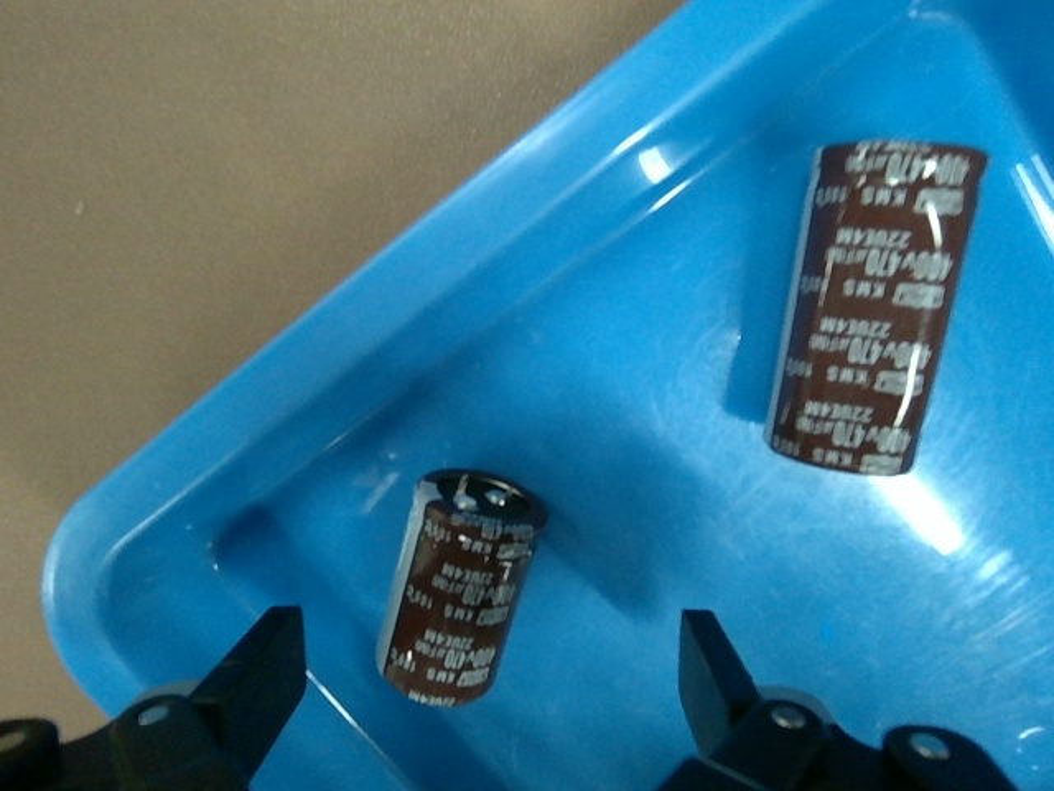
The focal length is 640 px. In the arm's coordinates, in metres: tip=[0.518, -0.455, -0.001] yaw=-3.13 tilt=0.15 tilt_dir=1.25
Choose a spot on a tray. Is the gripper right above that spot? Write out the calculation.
Tray: pixel (565, 333)
Spot straight below the gripper: (492, 644)
Gap right in the picture ≈ 0.020 m
Gap up in the picture ≈ 0.080 m
Picture right, in the arm's axes = (cos(yaw), sin(yaw)) = (cos(-3.13), sin(-3.13)) = (-1.000, -0.012)
Picture up, in the arm's axes = (-sin(yaw), cos(yaw)) = (0.012, -1.000)
Move = gap right × picture right + gap up × picture up = 0.020 × (-1.000, -0.012) + 0.080 × (0.012, -1.000) = (-0.019, -0.080) m
New position = tip + move = (0.518, -0.455) + (-0.019, -0.080) = (0.499, -0.535) m
Length of the move = √((-0.019)² + (-0.080)²) = 0.082 m
Lined up (within 0.02 m)? 0.082 ≥ 0.02, so no
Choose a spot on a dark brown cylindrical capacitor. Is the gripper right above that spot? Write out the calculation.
Dark brown cylindrical capacitor: pixel (891, 201)
Spot straight below the gripper: (492, 644)
Gap right in the picture ≈ 0.077 m
Gap up in the picture ≈ 0.105 m
Picture right, in the arm's axes = (cos(yaw), sin(yaw)) = (cos(-3.13), sin(-3.13)) = (-1.000, -0.012)
Picture up, in the arm's axes = (-sin(yaw), cos(yaw)) = (0.012, -1.000)
Move = gap right × picture right + gap up × picture up = 0.077 × (-1.000, -0.012) + 0.105 × (0.012, -1.000) = (-0.076, -0.106) m
New position = tip + move = (0.518, -0.455) + (-0.076, -0.106) = (0.442, -0.561) m
Length of the move = √((-0.076)² + (-0.106)²) = 0.130 m
Lined up (within 0.02 m)? 0.130 ≥ 0.02, so no
